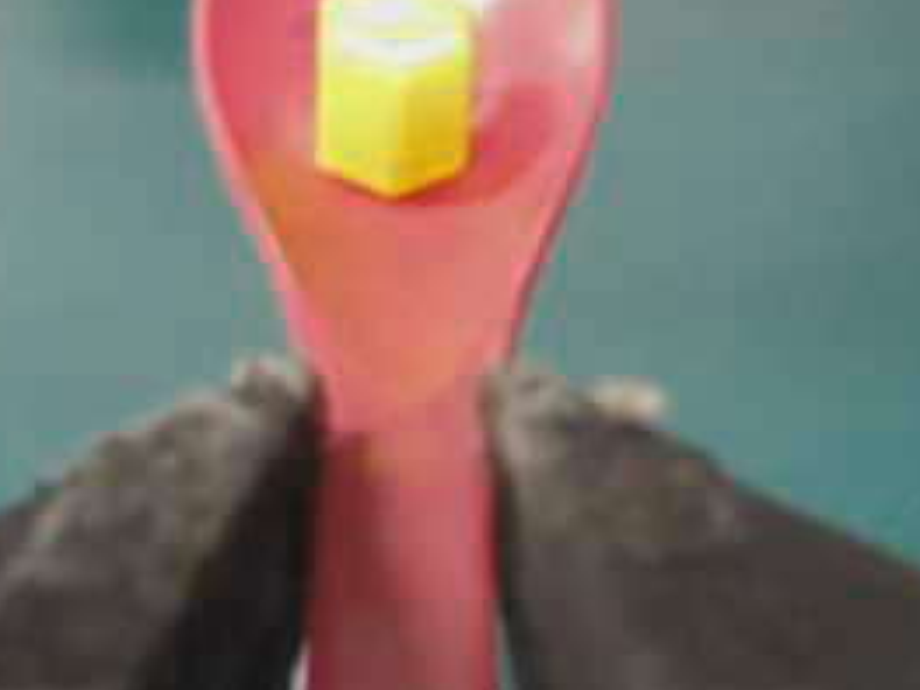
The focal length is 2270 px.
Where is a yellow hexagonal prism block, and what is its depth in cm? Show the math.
Pixel: (397, 40)
Opposite edges: (316, 82), (470, 89)
Span in pixels = sqrt((470 - 316)^2 + (89 - 82)^2) = 154 px
Real span ≈ 1.4 cm
Distance from the camera = focal length * real span / span in pixels = 2270 * 1.4 / 154 = 20.6 cm
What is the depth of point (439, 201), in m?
0.20
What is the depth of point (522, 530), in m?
0.12
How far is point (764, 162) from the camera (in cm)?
56.3
